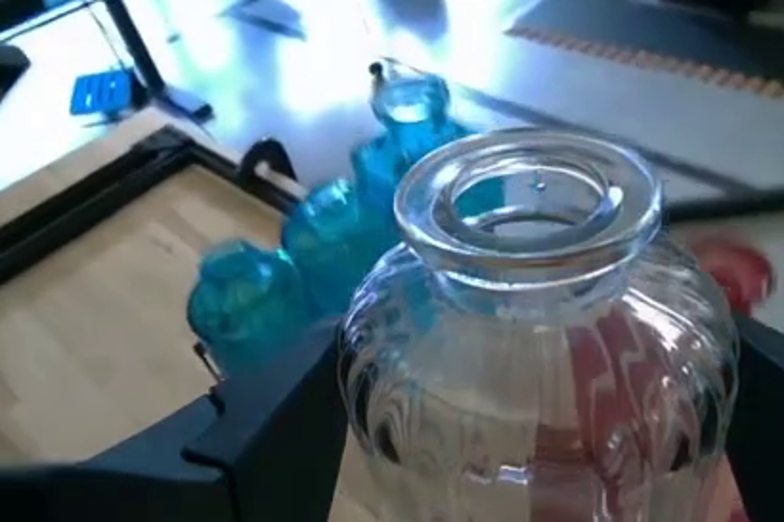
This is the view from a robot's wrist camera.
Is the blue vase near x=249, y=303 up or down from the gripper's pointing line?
down
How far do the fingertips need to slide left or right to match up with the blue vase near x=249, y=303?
12 cm left
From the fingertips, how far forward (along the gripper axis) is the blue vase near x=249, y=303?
18 cm
